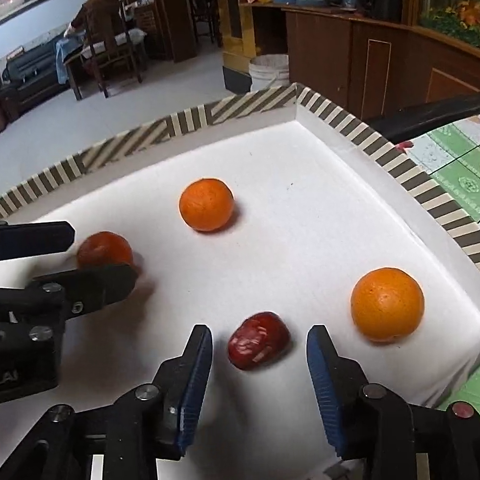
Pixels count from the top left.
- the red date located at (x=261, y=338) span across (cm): 2.7
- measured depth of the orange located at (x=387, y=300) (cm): 11.5
